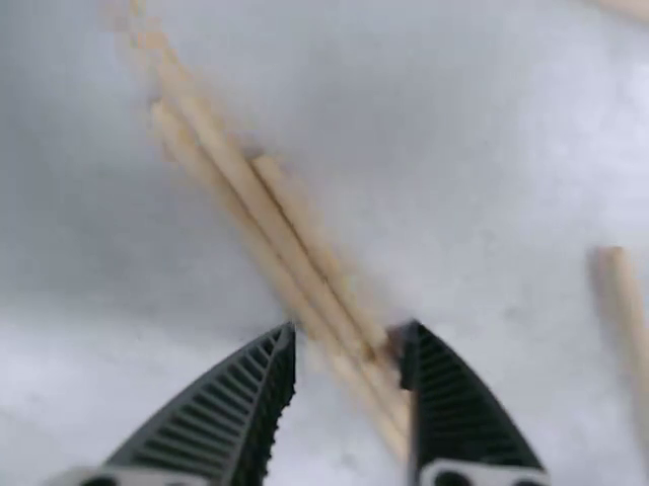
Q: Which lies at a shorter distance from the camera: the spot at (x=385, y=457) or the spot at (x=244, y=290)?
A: Measured from the camera, the closer of the spot at (x=385, y=457) and the spot at (x=244, y=290) is the spot at (x=244, y=290).
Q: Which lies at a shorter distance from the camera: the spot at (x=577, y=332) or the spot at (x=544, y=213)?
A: Measured from the camera, the closer of the spot at (x=577, y=332) and the spot at (x=544, y=213) is the spot at (x=544, y=213).
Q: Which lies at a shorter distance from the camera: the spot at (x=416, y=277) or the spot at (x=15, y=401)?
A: Measured from the camera, the closer of the spot at (x=416, y=277) and the spot at (x=15, y=401) is the spot at (x=416, y=277).
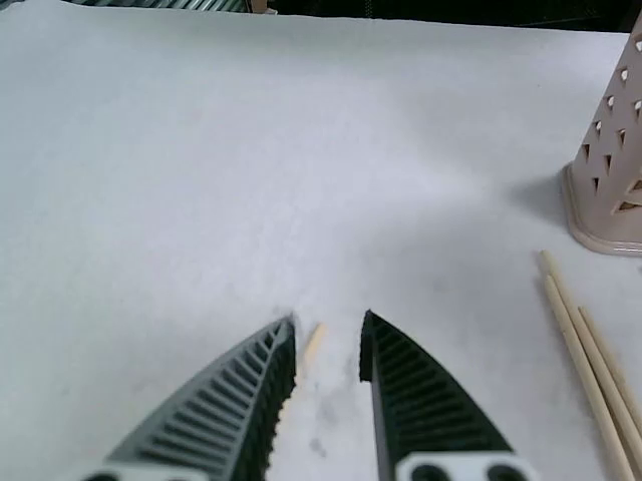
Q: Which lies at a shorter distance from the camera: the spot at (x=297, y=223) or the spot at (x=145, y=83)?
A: Measured from the camera, the closer of the spot at (x=297, y=223) and the spot at (x=145, y=83) is the spot at (x=297, y=223).
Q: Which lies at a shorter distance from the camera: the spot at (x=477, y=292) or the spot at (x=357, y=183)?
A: Measured from the camera, the closer of the spot at (x=477, y=292) and the spot at (x=357, y=183) is the spot at (x=477, y=292).
